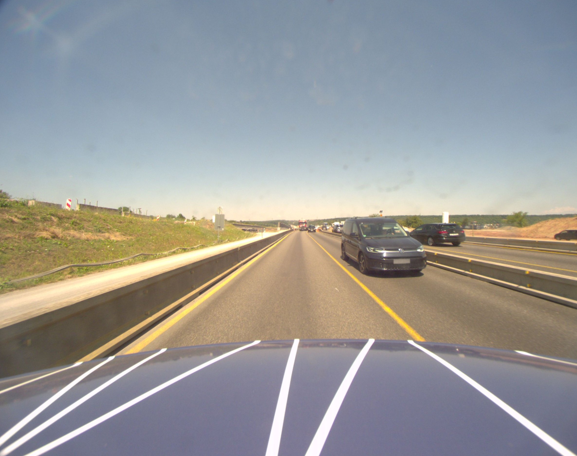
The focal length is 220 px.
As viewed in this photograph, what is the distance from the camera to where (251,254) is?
11.2 meters

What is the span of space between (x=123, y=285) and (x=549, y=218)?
3137 inches

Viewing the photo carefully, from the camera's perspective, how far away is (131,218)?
78.3ft

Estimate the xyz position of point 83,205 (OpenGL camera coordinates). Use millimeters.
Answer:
(-17786, 1963, -19985)

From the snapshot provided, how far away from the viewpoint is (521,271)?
6691mm

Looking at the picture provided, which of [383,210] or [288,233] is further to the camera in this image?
[288,233]

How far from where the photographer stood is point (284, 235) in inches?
1346

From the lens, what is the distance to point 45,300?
19.7ft

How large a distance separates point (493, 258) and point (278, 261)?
9.56 m

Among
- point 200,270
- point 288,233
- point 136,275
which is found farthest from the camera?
point 288,233

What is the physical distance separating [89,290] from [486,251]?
17126 mm

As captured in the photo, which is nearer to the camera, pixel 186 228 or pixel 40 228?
pixel 40 228

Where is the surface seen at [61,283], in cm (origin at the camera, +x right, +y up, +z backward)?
(-790, -194, -806)

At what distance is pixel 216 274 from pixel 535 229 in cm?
7383

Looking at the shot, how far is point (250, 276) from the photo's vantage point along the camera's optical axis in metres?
7.60

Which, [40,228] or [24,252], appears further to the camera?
[40,228]

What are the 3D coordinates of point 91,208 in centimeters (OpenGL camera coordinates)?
(-1771, 177, -2068)

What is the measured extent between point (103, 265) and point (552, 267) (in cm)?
1771

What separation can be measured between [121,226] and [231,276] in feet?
58.4

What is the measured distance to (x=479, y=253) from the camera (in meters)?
10.7

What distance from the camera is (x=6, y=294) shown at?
678cm

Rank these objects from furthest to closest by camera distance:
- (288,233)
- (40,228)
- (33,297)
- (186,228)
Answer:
(288,233)
(186,228)
(40,228)
(33,297)

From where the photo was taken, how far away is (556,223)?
1855 inches
